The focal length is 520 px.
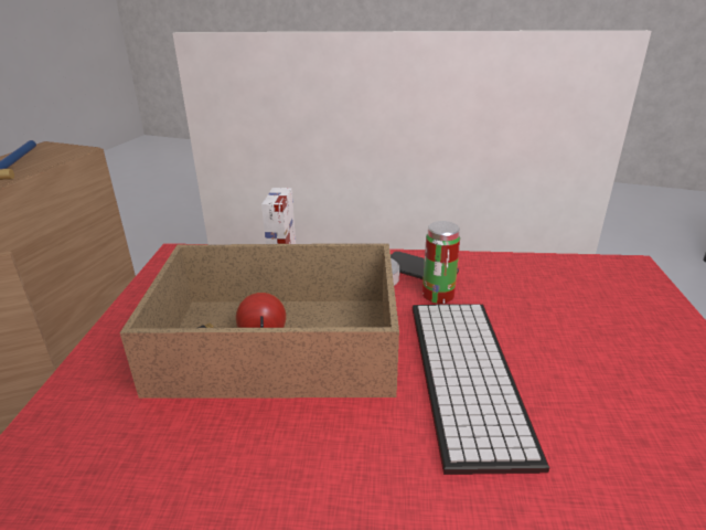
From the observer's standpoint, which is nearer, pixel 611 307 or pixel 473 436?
pixel 473 436

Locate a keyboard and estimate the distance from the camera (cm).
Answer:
[473, 394], 74.3 cm

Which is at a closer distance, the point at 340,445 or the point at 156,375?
the point at 340,445

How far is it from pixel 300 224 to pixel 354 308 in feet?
1.882

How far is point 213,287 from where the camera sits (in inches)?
38.03

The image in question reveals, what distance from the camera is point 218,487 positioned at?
633mm

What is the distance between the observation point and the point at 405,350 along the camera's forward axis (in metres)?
0.855

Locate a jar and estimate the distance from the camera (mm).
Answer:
(440, 262), 921 mm

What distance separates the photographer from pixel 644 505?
1.987 ft

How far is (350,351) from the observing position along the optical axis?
0.720 metres

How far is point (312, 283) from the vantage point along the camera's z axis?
0.960 m

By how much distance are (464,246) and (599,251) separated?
1.512 m

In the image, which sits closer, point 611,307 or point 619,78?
point 611,307

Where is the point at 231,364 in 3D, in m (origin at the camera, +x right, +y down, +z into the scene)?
(-0.172, 0.141, 0.734)

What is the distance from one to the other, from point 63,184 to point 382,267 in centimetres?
106.3

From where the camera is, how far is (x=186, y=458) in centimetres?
67.1

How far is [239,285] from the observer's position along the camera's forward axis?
96.3 cm

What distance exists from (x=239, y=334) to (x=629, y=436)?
540 mm

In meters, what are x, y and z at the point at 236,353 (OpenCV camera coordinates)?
(-0.162, 0.124, 0.724)
